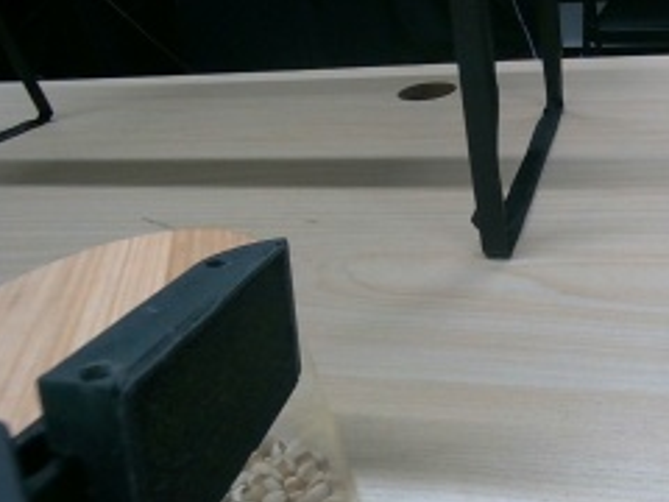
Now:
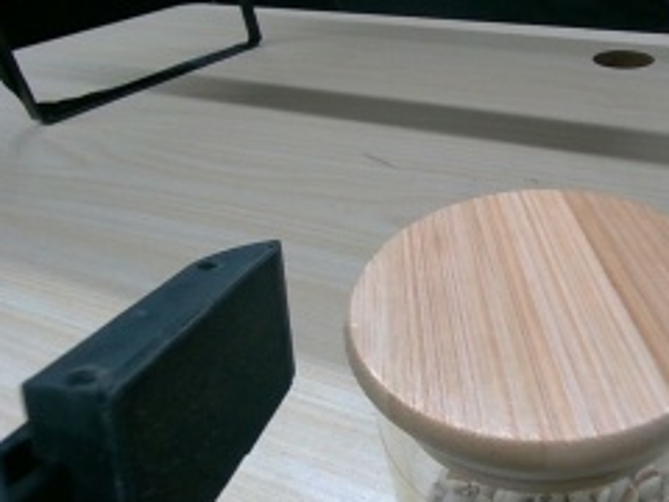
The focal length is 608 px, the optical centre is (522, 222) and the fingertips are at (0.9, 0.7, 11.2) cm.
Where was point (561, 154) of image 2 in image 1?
[343, 190]
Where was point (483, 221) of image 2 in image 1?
[77, 271]
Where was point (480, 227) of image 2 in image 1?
[70, 277]
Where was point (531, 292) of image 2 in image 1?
[77, 330]
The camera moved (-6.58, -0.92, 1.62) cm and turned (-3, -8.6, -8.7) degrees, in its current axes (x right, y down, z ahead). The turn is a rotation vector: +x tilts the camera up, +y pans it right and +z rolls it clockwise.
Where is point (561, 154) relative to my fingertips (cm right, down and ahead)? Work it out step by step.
In image 1: (343, 190)
Lens distortion: small
With the camera's turn undone = (343, 190) rotated by (3, 8.6, 8.7) degrees = (447, 140)
Shift in x = 447 - 561 = -114 px
Pixels from centre = 447 - 522 = -75 px
Depth = (focal length × move right - pixels from centre × move ahead) / shift = (608 × (-6.58) - (-75) × 1.62) / (-114) = (-4000.64 - (-121.5)) / (-114) = -3879.14 / (-114) = 34.0 cm
Right of the camera = (x - centre x) × depth / focal length = (561 - 522) × 34.0 / 608 = 2.2 cm
Down from the camera = (y - centre y) × depth / focal length = (154 - 222) × 34.0 / 608 = -3.8 cm
Offset = (right, down, depth) - fingertips = (2.2, -3.8, 34.0) - (0.9, 0.7, 11.2) = (1.3, -4.5, 22.8) cm
Between the fingers? no
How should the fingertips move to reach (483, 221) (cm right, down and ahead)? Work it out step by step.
In image 1: (77, 271)
Lens distortion: small
With the camera's turn undone = (77, 271) rotated by (3, 8.6, 8.7) degrees = (204, 181)
Shift in x = 204 - 483 = -279 px
Pixels from centre = 204 - 522 = -318 px
Depth = (focal length × move right - pixels from centre × move ahead) / shift = (608 × (-6.58) - (-318) × 1.62) / (-279) = (-4000.64 - (-515.16)) / (-279) = -3485.48 / (-279) = 12.5 cm
Right of the camera = (x - centre x) × depth / focal length = (483 - 522) × 12.5 / 608 = -0.8 cm
Down from the camera = (y - centre y) × depth / focal length = (221 - 222) × 12.5 / 608 = 0.0 cm
Offset = (right, down, depth) - fingertips = (-0.8, 0.0, 12.5) - (0.9, 0.7, 11.2) = (-1.7, -0.7, 1.3) cm
Between the fingers? maybe
